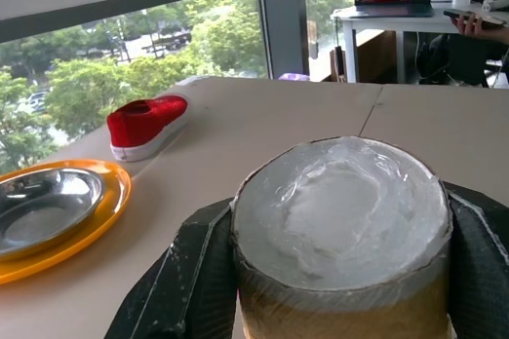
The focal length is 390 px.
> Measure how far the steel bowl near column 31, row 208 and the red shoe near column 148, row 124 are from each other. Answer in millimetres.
182 millimetres
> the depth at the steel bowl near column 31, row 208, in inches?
17.6 inches
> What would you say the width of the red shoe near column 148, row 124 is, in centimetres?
8.8 centimetres
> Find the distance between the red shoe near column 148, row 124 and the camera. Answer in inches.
21.4 inches
